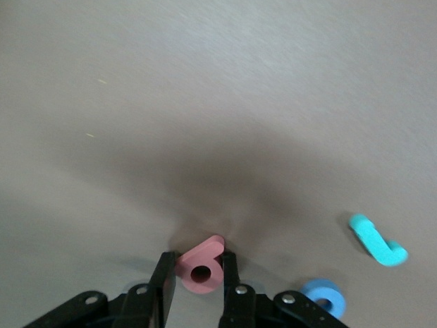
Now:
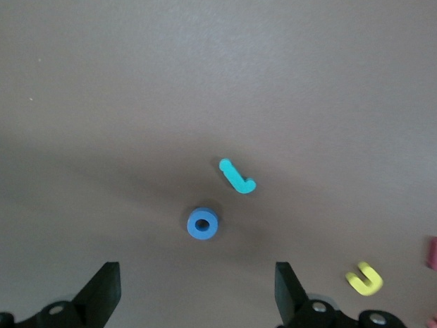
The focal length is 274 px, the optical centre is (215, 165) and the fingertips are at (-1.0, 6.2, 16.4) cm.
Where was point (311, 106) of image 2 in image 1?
out of view
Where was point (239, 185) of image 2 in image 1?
[383, 254]
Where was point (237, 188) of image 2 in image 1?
[378, 258]
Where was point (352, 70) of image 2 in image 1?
out of view
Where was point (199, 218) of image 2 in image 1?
[320, 296]
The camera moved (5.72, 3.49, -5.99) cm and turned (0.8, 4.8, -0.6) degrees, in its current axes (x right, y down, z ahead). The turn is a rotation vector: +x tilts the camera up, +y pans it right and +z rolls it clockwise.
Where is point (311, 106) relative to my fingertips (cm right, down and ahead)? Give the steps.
Match in image 1: out of view, so can't triangulate
Depth by eye ≈ 20.6 cm
Right of the camera = (x − centre x) × depth ÷ focal length = (311 − 215) × 20.6 ÷ 274 = 7.2 cm
Down from the camera = (y − centre y) × depth ÷ focal length = (106 − 165) × 20.6 ÷ 274 = -4.4 cm
From the fingertips = (right, down, depth) − fingertips = (7.2, -4.4, 20.6) − (-1.0, 6.2, 16.4) = (8.2, -10.6, 4.2) cm
Between the fingers? no
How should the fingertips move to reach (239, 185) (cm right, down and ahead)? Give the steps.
Match in image 1: (383, 254)
Lens distortion: small
Without the rotation = (383, 254) rotated by (-0.8, -4.8, 0.6) degrees = (353, 256)
Shift in x = 353 − 239 = 114 px
Pixels from centre = 353 − 215 = 138 px
Depth = (focal length × move right − pixels from centre × move ahead) ÷ shift = (274 × 5.72 − 138 × (-5.99)) ÷ 114 = (1567.28 − (-826.62)) ÷ 114 = 2393.9 ÷ 114 = 21.0 cm
Right of the camera = (x − centre x) × depth ÷ focal length = (239 − 215) × 21.0 ÷ 274 = 1.8 cm
Down from the camera = (y − centre y) × depth ÷ focal length = (185 − 165) × 21.0 ÷ 274 = 1.5 cm
From the fingertips = (right, down, depth) − fingertips = (1.8, 1.5, 21.0) − (-1.0, 6.2, 16.4) = (2.8, -4.7, 4.6) cm
Between the fingers? no
